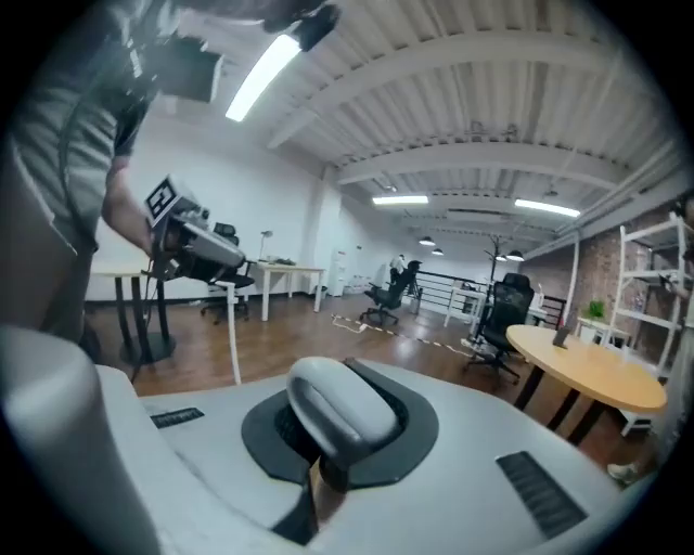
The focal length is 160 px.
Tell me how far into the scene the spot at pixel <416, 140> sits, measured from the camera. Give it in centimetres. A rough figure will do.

about 224 centimetres

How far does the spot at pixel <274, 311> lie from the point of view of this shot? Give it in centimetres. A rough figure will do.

about 274 centimetres

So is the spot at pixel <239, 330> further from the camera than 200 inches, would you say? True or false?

false

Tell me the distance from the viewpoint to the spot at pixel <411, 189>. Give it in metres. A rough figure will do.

about 4.14 metres

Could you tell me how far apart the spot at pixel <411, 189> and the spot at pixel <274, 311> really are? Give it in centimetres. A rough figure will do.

about 461 centimetres

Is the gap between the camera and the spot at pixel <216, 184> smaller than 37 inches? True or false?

false

